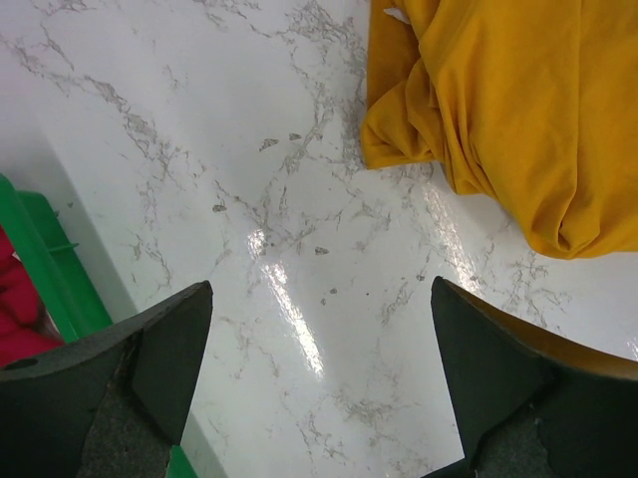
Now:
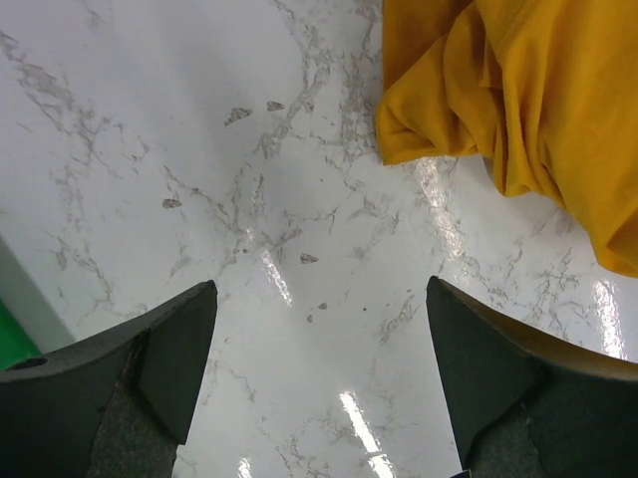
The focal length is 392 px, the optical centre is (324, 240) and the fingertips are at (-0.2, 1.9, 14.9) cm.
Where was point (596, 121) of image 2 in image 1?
[504, 126]
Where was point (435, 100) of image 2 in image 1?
[399, 118]
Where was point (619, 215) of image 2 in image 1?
[533, 200]
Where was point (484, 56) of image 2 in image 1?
[430, 87]
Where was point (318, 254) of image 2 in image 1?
[328, 247]
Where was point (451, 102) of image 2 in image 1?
[409, 118]
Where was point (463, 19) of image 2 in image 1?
[417, 64]
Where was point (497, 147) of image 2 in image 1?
[445, 152]
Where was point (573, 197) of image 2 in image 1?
[498, 185]
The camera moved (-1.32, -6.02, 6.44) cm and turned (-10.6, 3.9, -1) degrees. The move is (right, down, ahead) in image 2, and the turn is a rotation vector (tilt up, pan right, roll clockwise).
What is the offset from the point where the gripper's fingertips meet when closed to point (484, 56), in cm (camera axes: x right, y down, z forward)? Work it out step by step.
Match in image 1: (430, 87)
Lens distortion: small
With the camera's turn undone = (430, 87) rotated by (10.6, -3.9, 1) degrees = (414, 1)
Shift in x = 414 − 484 = -70 px
Pixels from centre = 414 − 324 = 90 px
Depth = (focal length × move right − pixels from centre × move ahead) / shift = (392 × (-1.32) − 90 × 6.44) / (-70) = (-517.44 − 579.6) / (-70) = -1097.04 / (-70) = 15.7 cm
Right of the camera ≈ 6.5 cm
Down from the camera ≈ -7.5 cm
From the fingertips = (right, down, depth) − fingertips = (6.5, -7.5, 15.7) − (-0.2, 1.9, 14.9) = (6.7, -9.4, 0.8) cm
Between the fingers? no
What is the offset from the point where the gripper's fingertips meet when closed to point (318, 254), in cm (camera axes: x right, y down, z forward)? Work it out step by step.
Match in image 1: (328, 247)
Lens distortion: small
With the camera's turn undone = (328, 247) rotated by (10.6, -3.9, 1) degrees = (302, 174)
Shift in y = 174 − 254 = -80 px
Pixels from centre = 174 − 240 = -66 px
Depth = (focal length × move down − pixels from centre × move ahead) / shift = (392 × (-6.02) − (-66) × 6.44) / (-80) = (-2359.84 − (-425.04)) / (-80) = -1934.8 / (-80) = 24.2 cm
Right of the camera = (x − centre x) × depth / focal length = (318 − 324) × 24.2 / 392 = -0.4 cm
Down from the camera = (y − centre y) × depth / focal length = (254 − 240) × 24.2 / 392 = 0.9 cm
From the fingertips = (right, down, depth) − fingertips = (-0.4, 0.9, 24.2) − (-0.2, 1.9, 14.9) = (-0.2, -1.0, 9.3) cm
Between the fingers? no
